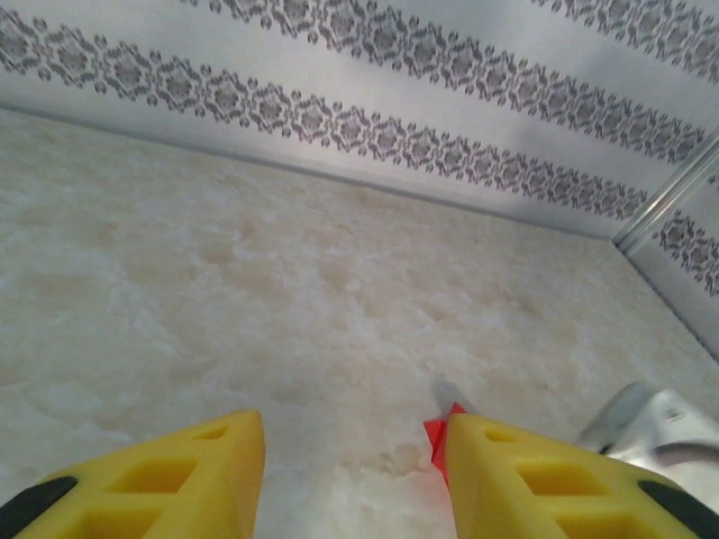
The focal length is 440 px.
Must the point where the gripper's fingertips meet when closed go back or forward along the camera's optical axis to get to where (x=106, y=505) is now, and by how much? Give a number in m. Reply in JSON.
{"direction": "back", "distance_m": 0.035}

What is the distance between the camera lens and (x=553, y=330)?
0.586m

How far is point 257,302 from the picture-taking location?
44.3 cm

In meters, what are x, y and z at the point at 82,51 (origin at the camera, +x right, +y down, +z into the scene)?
(-0.320, -0.264, 0.519)

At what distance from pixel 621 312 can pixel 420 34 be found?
513mm

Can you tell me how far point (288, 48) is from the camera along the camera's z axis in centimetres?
56.1

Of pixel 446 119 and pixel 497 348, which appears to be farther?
pixel 446 119

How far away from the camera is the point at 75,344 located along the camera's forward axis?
1.136ft

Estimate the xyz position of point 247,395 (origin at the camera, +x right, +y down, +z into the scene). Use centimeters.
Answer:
(-8.7, 10.2, 36.7)

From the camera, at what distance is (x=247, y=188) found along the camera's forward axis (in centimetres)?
57.9

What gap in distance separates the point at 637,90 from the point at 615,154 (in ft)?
0.371

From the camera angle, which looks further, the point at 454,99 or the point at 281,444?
the point at 454,99

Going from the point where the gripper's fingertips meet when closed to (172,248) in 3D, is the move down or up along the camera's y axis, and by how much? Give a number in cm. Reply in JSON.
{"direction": "up", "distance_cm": 6.0}

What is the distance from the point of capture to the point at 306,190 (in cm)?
62.4

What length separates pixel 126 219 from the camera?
1.517 feet

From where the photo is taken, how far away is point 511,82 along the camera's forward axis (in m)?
0.646

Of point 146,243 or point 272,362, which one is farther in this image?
point 146,243

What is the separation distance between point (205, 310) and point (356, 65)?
1.272 feet

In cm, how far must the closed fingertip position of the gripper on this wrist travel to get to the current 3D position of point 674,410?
18.9

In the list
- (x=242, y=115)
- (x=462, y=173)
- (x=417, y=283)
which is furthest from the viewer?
(x=462, y=173)

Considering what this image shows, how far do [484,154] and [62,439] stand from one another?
0.668 metres

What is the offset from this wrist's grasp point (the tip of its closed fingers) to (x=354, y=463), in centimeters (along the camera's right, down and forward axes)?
(0.1, 11.9, 26.2)

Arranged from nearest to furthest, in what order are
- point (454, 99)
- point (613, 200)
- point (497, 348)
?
point (497, 348)
point (454, 99)
point (613, 200)

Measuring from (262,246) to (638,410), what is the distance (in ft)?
1.298

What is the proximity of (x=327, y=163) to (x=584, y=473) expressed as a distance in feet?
2.122

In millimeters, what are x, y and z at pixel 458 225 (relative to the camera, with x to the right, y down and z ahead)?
(171, -77, 706)

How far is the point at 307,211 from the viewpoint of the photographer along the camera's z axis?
0.587 metres
